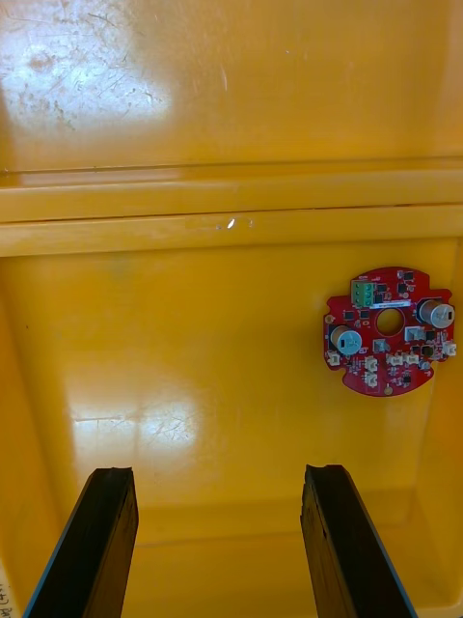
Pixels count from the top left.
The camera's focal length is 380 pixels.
> What's the distance between the spot at column 400, row 565 and the spot at column 358, row 283? (in centimetres)
~24.3 centimetres.
> What's the distance between the spot at column 243, row 262 and the spot at column 233, row 285? (in centimetres)
~1.7 centimetres.
> What's the distance between the spot at column 165, row 366 and the spot at column 343, row 344? (in centimetres)
~12.2 centimetres.
> Between the spot at column 233, row 285 and the spot at column 224, row 94, what's closest to the camera?
The spot at column 224, row 94.
> Compare the depth of the spot at column 165, row 366 and the spot at column 400, row 565. Which is farther?
The spot at column 400, row 565.
> Range to the spot at column 343, row 344? (in centimetres)
~24.1 centimetres.
